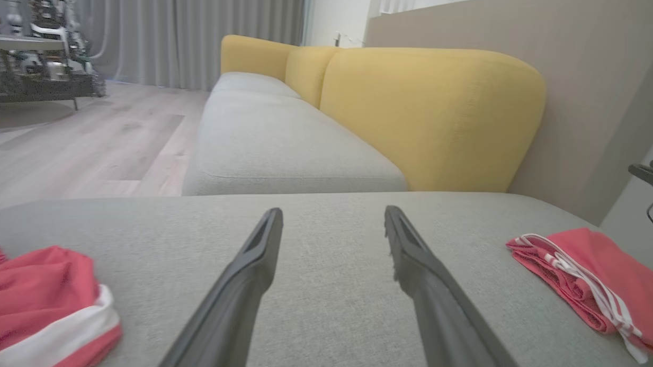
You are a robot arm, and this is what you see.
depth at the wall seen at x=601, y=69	58.3 centimetres
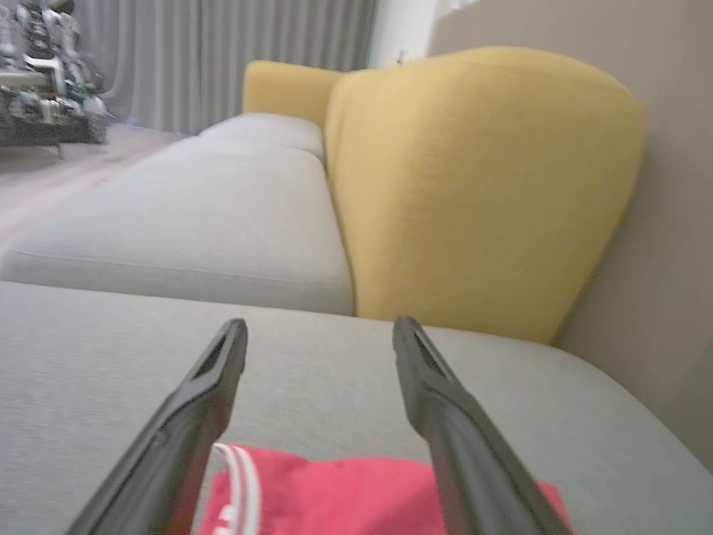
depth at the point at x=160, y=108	331.7 centimetres
